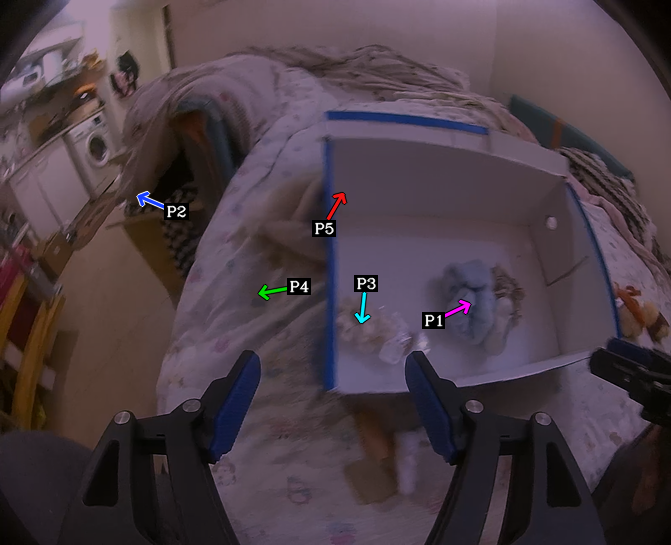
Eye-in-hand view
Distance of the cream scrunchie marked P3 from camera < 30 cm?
Yes

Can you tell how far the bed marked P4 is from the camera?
31.5 cm

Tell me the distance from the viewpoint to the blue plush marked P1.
24.2 cm

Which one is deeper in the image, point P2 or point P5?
Point P2

